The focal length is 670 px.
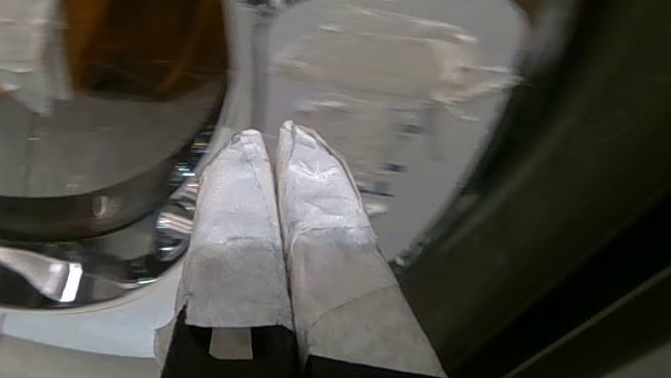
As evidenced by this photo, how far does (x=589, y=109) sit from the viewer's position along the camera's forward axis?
189mm

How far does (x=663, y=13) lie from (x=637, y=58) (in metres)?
0.014

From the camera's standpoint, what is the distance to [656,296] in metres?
0.234

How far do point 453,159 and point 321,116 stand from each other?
1.50 inches

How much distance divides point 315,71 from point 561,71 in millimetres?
61

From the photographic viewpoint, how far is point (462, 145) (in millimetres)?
183

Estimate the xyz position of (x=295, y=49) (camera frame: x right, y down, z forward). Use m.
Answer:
(-0.010, -0.034, 0.162)

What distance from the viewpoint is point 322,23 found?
0.157 m

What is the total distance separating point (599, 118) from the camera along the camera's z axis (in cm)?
19.2

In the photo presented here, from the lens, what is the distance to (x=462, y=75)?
0.166 meters

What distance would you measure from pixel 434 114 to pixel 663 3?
0.054 meters

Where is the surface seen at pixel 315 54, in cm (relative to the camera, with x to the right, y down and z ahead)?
(-0.5, -3.3, 16.3)

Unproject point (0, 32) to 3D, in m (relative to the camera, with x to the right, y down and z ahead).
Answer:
(-0.102, -0.048, 0.190)

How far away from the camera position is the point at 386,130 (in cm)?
17.8

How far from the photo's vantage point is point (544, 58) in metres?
0.172

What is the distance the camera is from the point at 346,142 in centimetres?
18.2
